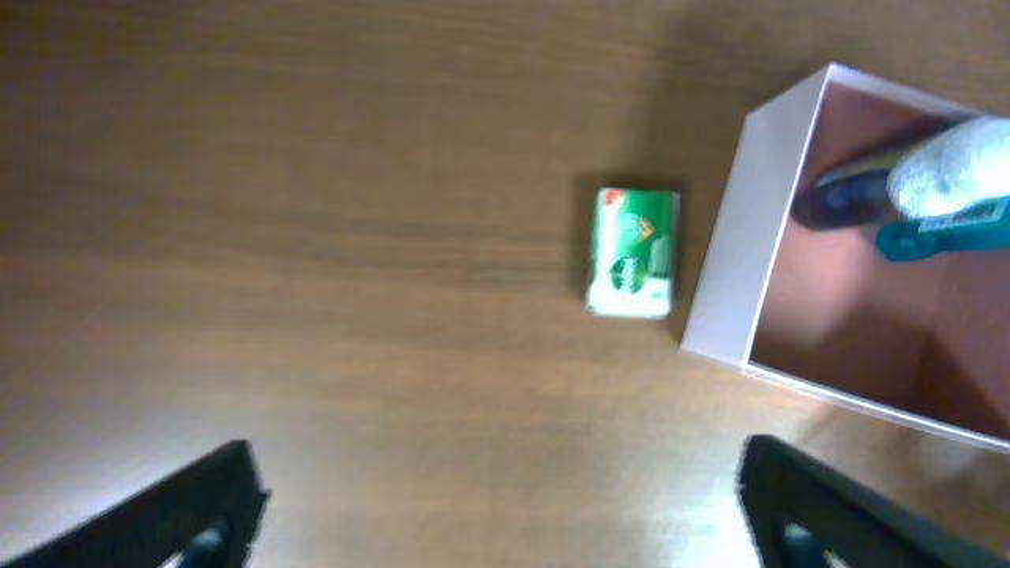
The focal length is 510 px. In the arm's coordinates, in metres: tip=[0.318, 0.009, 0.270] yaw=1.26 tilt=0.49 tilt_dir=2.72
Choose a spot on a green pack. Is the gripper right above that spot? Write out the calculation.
Green pack: at (628, 292)
Going straight down, the gripper lands at: (483, 342)
Error right in the image ≈ 0.102 m
Error up in the image ≈ 0.037 m
Image right, in the arm's axes = (cos(yaw), sin(yaw)) = (cos(1.26), sin(1.26)) = (0.306, 0.952)
Image up, in the arm's axes = (-sin(yaw), cos(yaw)) = (-0.952, 0.306)
Move = error right × image right + error up × image up = 0.102 × (0.306, 0.952) + 0.037 × (-0.952, 0.306) = (-0.004, 0.108) m
Target = tip + move = (0.318, 0.009) + (-0.004, 0.108) = (0.314, 0.117) m
Distance to move = √((-0.004)² + 0.108²) = 0.108 m
Lined up (within 0.02 m)? 0.108 ≥ 0.02, so no
